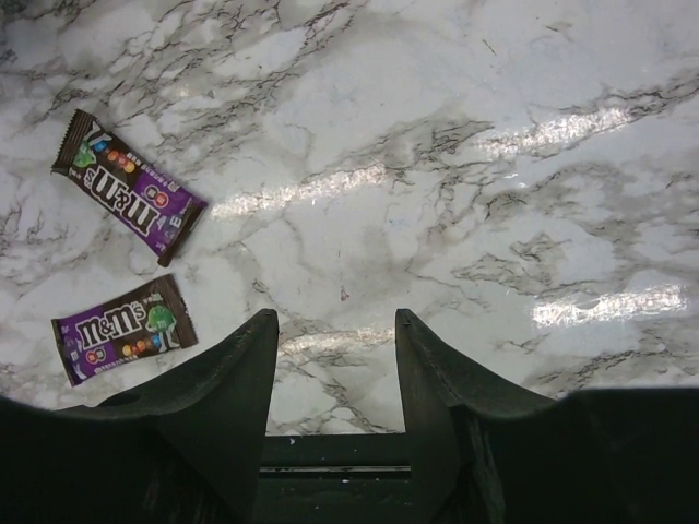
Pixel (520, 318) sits 11.3 in from the camera.
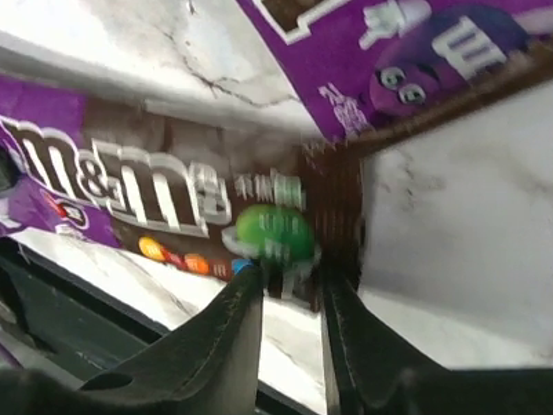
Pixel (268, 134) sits 4.9 in from the camera.
